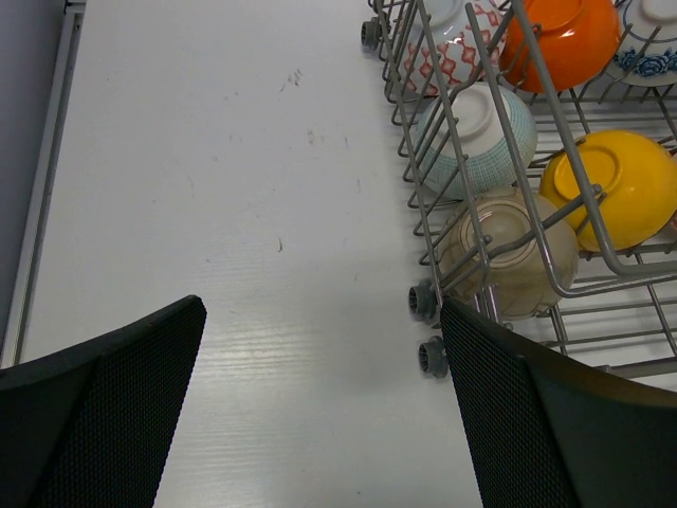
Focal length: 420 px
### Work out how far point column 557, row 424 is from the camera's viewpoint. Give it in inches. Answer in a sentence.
In this image, the depth of point column 557, row 424 is roughly 2.8in.

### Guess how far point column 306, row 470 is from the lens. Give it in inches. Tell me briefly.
The depth of point column 306, row 470 is 13.3in.

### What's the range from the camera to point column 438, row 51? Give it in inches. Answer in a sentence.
Along the camera's viewing axis, point column 438, row 51 is 15.2in out.

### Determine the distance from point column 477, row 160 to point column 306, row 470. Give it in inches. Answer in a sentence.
The straight-line distance between point column 477, row 160 and point column 306, row 470 is 11.5in.

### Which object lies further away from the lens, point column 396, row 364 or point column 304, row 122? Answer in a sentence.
Of point column 396, row 364 and point column 304, row 122, the more distant from the viewpoint is point column 304, row 122.

